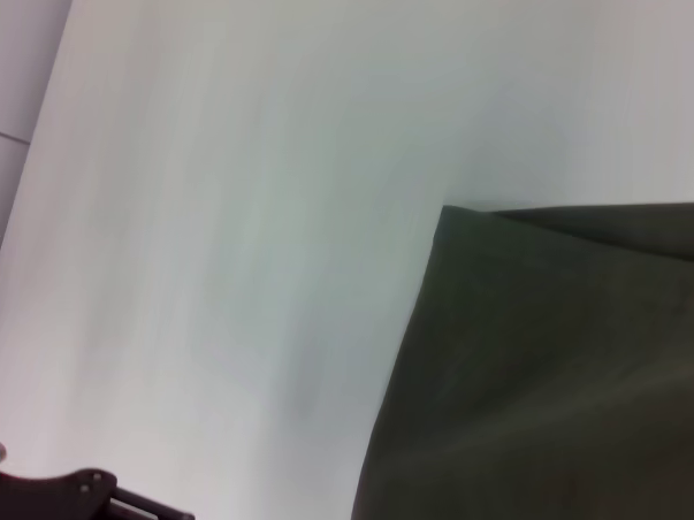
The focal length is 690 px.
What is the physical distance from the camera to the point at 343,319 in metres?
0.389

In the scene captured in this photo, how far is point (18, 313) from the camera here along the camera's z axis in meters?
0.668

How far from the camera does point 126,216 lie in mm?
574

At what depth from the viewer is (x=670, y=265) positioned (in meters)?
0.273

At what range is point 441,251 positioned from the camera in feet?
1.147

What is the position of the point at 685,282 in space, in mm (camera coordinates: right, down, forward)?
(130, 9, 268)

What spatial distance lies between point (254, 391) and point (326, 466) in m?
0.074

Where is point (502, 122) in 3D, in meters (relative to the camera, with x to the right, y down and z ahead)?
(0.078, -0.069, 0.349)

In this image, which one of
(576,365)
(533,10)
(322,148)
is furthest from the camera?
(322,148)

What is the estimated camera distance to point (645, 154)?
0.297 meters

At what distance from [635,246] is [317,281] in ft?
0.607

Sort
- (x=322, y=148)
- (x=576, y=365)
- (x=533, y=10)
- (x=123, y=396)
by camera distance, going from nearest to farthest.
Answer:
(x=576, y=365)
(x=533, y=10)
(x=322, y=148)
(x=123, y=396)

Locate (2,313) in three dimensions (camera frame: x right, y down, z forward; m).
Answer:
(-0.335, 0.052, 0.692)

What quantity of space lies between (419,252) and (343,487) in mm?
128

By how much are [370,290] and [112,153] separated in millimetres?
336

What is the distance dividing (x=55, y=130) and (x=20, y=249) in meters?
0.122

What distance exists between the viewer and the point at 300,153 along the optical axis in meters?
0.445

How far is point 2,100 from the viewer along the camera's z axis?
0.727m

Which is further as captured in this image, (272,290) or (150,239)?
(150,239)

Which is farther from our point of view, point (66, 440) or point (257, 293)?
point (66, 440)

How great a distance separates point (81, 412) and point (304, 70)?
0.316m

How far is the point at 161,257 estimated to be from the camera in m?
0.525

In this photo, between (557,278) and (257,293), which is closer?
(557,278)
